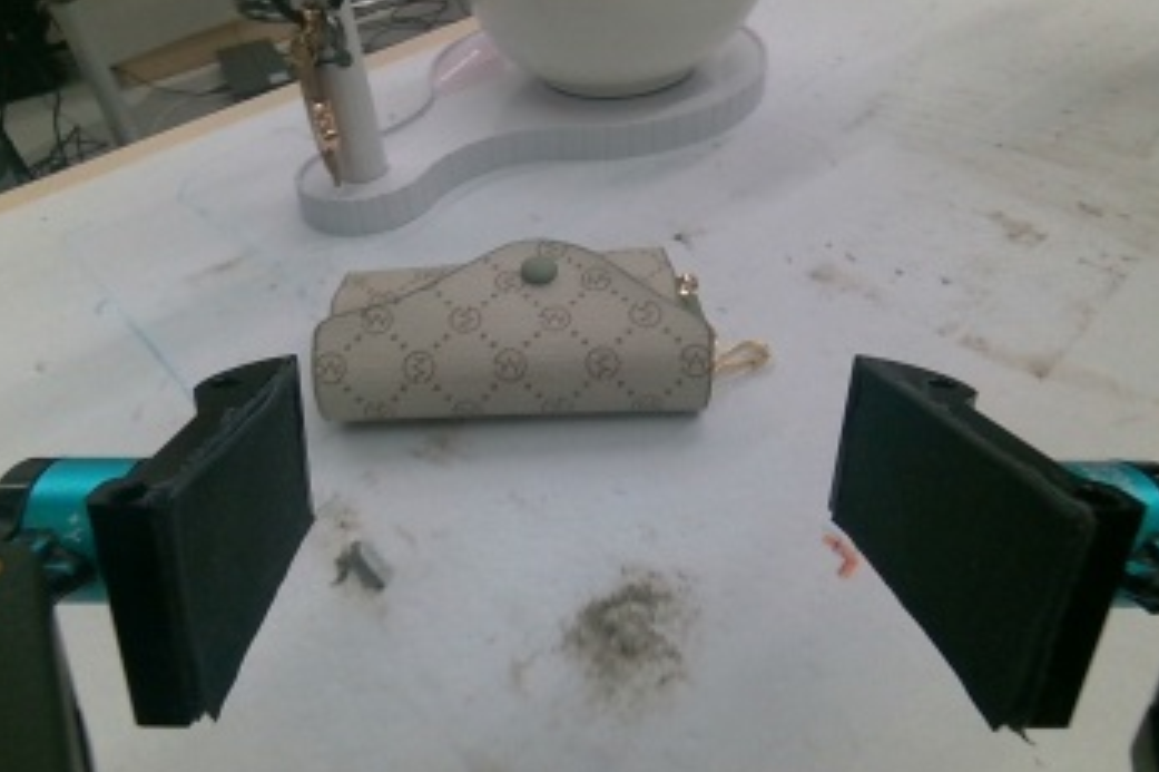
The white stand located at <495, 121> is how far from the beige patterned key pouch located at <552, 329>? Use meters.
0.168 m.
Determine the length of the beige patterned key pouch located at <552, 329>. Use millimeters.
106 mm.
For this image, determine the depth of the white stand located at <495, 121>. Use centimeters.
32.6 cm.
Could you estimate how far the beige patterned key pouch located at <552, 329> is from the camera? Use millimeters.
196 mm.
